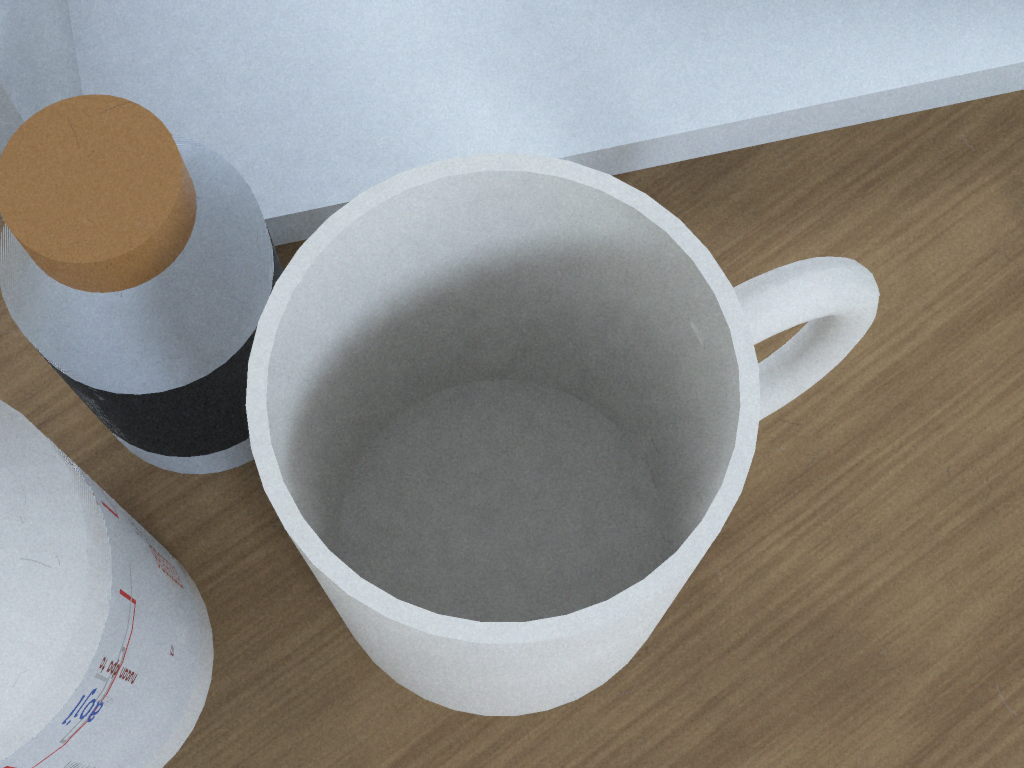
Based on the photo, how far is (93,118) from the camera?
9.66 inches

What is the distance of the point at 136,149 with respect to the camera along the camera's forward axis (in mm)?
244

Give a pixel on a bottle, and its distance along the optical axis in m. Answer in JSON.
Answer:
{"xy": [137, 275], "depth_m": 0.247}

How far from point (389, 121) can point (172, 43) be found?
54 mm

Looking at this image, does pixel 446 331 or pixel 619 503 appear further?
pixel 619 503

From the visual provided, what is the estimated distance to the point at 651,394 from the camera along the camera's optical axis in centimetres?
29.1

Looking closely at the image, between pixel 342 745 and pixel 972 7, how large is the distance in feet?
0.723

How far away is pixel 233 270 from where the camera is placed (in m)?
0.264

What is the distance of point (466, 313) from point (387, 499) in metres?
0.054

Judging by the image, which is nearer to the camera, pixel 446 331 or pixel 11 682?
pixel 11 682

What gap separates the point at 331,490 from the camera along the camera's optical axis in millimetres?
304

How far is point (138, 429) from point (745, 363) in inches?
5.21

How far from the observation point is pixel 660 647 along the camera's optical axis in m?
0.319

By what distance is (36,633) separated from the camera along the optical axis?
0.693 ft

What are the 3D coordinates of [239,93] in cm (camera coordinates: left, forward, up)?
(6.2, 34.1, 6.6)

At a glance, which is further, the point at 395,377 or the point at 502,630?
the point at 395,377

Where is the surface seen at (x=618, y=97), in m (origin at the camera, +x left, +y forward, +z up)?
(-0.024, 0.342, 0.065)

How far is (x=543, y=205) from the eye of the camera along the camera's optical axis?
0.243 m
